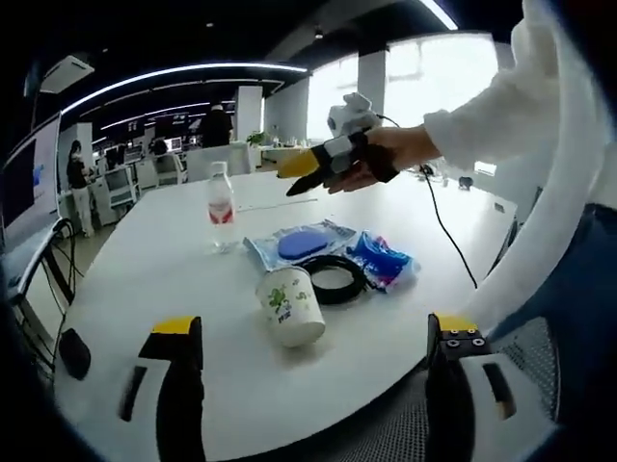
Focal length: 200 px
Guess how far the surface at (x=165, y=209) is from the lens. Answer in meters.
0.603 m
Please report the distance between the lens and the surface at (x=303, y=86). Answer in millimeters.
4224 mm
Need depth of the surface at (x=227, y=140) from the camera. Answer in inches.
94.3 in
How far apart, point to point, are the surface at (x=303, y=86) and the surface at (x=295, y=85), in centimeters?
42.0 cm
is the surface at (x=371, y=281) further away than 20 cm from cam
yes
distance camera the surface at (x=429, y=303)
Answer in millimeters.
270 mm
